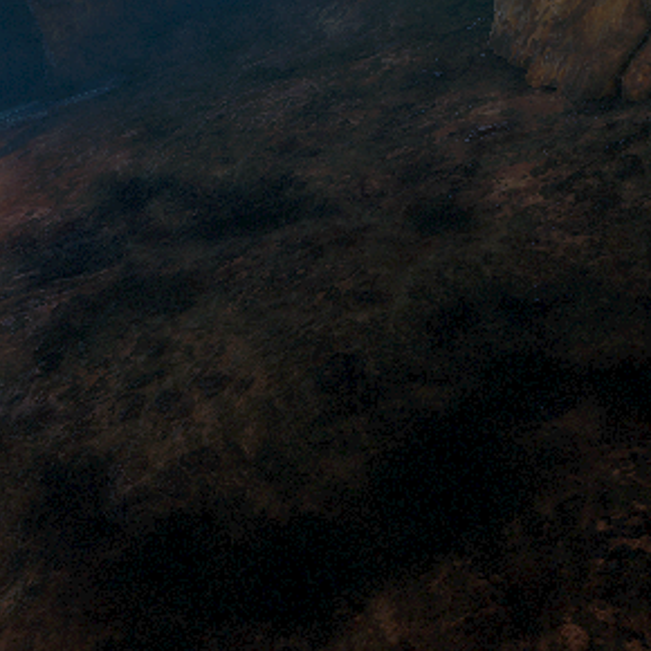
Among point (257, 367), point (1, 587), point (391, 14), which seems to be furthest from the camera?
point (391, 14)

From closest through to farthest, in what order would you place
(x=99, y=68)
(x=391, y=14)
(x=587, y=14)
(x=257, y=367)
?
(x=257, y=367) < (x=587, y=14) < (x=391, y=14) < (x=99, y=68)

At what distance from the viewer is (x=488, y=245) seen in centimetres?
422

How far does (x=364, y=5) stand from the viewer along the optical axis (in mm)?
9441

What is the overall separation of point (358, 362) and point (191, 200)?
3.28m

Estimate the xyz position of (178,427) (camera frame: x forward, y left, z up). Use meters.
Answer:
(3.55, 0.76, -0.52)

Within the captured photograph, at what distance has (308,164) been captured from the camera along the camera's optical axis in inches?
236

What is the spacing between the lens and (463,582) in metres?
2.39

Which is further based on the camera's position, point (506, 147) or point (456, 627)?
point (506, 147)

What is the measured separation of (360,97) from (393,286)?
3.44 metres

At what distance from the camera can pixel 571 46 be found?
18.8 feet

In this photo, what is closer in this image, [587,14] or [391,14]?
[587,14]

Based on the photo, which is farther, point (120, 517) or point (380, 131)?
point (380, 131)

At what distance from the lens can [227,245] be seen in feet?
17.4

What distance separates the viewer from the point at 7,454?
12.6ft

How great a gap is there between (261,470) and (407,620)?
1.06 m

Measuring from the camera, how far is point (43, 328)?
495cm

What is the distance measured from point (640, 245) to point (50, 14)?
11.1m

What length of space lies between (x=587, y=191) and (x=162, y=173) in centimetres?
409

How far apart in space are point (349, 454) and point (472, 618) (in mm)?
969

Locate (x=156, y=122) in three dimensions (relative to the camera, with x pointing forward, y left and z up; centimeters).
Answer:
(853, 205, 238)

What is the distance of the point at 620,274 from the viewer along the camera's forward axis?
12.1 ft

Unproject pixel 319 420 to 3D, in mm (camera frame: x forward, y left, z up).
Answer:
(3263, 40, -443)
